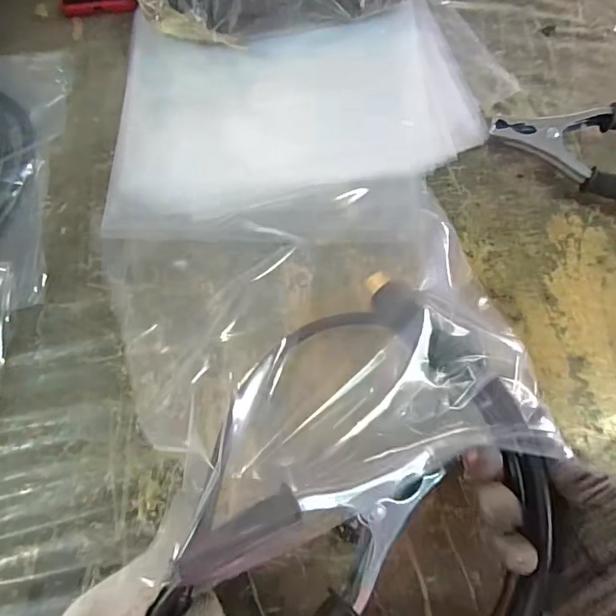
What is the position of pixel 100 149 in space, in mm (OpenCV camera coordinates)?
(-181, -140, 375)

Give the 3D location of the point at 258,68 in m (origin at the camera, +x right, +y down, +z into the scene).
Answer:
(-0.047, -0.225, 0.400)

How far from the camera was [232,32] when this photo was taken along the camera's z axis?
381 millimetres

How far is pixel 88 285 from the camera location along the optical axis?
34.8 cm

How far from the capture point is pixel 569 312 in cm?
34.2

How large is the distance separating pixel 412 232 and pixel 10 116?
1.193 ft

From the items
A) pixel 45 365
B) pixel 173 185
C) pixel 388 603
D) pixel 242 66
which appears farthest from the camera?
pixel 242 66

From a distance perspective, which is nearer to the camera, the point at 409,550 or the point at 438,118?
the point at 409,550

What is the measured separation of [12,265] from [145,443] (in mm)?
174

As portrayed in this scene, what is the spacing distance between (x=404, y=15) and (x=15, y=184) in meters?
0.382

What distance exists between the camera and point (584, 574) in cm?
23.6

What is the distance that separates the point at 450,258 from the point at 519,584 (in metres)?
0.187

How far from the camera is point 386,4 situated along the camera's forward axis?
1.279ft

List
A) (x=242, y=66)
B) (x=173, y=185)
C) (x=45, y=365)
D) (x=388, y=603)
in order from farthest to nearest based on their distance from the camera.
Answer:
1. (x=242, y=66)
2. (x=173, y=185)
3. (x=45, y=365)
4. (x=388, y=603)

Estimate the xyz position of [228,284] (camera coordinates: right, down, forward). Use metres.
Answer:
(-0.062, -0.020, 0.346)

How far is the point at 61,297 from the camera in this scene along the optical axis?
13.49 inches

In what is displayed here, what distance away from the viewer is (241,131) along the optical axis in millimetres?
382

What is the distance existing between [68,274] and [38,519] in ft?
0.568

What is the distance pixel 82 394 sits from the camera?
0.324 meters

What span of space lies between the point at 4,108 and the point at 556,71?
0.495m

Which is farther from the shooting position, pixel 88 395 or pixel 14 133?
pixel 14 133

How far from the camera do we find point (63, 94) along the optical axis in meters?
0.386

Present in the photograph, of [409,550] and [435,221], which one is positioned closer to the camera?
[409,550]
